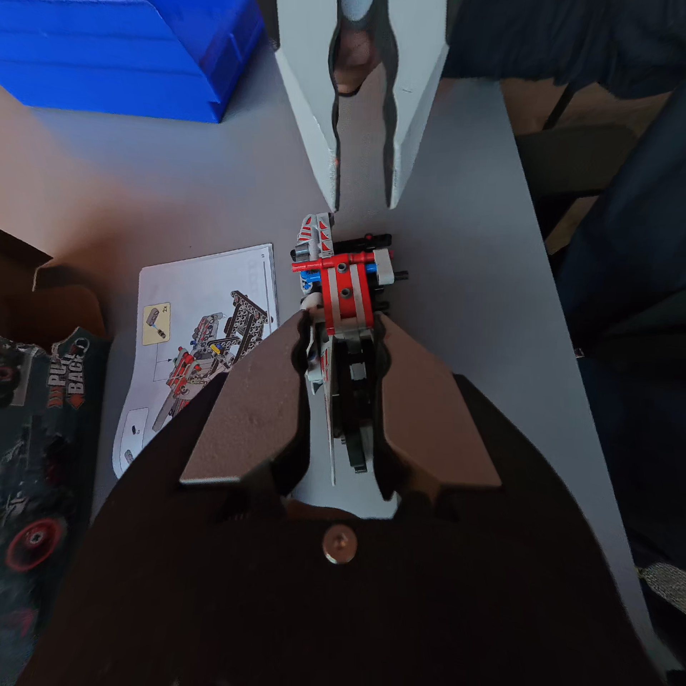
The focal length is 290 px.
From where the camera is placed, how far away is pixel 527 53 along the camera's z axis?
0.842 feet

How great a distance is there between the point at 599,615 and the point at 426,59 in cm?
17.7

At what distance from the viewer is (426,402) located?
8.3cm

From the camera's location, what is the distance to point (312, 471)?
0.212 m

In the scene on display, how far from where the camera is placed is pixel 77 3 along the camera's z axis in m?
0.228

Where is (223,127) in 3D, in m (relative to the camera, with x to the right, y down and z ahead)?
(-0.131, -0.238, 0.317)

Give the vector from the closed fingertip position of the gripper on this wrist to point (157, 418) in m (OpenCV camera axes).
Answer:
(-0.142, 0.073, 0.068)

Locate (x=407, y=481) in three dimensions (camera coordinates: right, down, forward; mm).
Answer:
(15, 33, 68)

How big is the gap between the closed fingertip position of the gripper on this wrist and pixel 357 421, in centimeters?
5.9

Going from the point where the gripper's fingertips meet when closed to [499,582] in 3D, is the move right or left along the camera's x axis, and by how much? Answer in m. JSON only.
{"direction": "right", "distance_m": 0.025}

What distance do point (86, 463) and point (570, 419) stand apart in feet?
1.180

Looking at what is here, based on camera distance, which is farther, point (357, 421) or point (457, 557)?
point (357, 421)

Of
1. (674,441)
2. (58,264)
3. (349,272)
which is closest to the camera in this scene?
(349,272)

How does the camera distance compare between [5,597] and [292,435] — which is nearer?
[292,435]

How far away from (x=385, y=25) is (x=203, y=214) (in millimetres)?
228

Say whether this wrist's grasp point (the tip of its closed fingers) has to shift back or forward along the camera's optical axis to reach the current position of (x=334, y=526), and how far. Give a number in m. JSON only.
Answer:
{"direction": "back", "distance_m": 0.100}

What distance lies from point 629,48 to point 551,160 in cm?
12.0

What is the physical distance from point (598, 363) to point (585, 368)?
0.012m

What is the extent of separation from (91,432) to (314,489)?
0.182 metres

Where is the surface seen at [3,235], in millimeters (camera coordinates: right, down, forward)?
(-286, -91, 243)

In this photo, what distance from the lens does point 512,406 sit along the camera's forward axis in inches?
8.35

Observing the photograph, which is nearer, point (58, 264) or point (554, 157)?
point (58, 264)

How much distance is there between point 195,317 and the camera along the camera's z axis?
25.5 cm

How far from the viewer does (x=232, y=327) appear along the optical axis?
24.9 cm

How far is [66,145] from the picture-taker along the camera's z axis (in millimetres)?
331

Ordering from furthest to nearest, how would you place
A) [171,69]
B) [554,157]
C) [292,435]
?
[554,157] > [171,69] > [292,435]

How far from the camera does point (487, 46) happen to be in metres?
0.253
